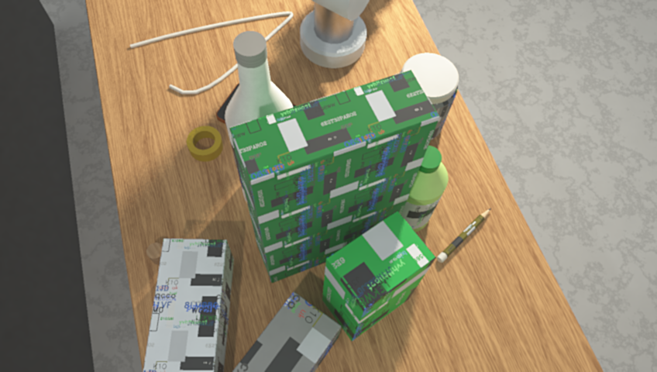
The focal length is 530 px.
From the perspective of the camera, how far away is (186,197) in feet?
2.445

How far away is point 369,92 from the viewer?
47.8cm

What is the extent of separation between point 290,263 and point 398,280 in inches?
6.66

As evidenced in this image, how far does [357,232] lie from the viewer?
656mm

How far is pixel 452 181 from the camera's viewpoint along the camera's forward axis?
0.772 m

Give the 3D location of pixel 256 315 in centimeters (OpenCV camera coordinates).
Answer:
(-9.1, 16.4, 67.5)

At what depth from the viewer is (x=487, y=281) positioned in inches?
27.80

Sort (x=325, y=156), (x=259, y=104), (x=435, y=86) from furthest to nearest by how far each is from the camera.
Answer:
(x=435, y=86) → (x=259, y=104) → (x=325, y=156)

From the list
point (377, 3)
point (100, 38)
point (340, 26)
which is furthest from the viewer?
point (377, 3)

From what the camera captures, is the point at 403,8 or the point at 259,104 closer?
the point at 259,104

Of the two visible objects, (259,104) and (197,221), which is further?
(197,221)

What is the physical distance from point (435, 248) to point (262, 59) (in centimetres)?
37.1

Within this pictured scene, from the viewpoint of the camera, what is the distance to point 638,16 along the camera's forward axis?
2.058 m

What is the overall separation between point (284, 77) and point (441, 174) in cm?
33.4

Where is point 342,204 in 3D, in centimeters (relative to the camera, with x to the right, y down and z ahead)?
(1.5, 2.0, 55.8)

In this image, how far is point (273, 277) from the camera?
2.207ft

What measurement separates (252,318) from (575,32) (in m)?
1.840

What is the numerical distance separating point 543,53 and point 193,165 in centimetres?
161.1

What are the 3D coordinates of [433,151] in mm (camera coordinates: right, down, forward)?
(121, -40, 614)

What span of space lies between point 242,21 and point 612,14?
174.9cm

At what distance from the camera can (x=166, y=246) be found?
635mm

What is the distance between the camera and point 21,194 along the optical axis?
4.064ft
